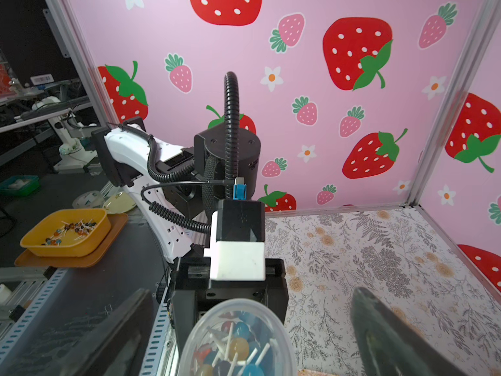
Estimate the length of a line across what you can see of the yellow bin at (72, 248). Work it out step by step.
Real span ≈ 25.6 cm
Opposite edges: (27, 232), (107, 232)
Span in pixels = 107 - 27 = 80 px
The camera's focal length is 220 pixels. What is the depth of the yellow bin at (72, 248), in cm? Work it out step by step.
Depth = focal length · real span / span in pixels = 220 · 25.6 / 80 = 70.4 cm
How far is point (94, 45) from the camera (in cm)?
57.6
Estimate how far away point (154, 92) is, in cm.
63.9
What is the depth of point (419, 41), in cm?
57.3
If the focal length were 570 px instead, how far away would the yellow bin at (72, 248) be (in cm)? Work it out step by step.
Depth = focal length · real span / span in pixels = 570 · 25.6 / 80 = 182.4 cm
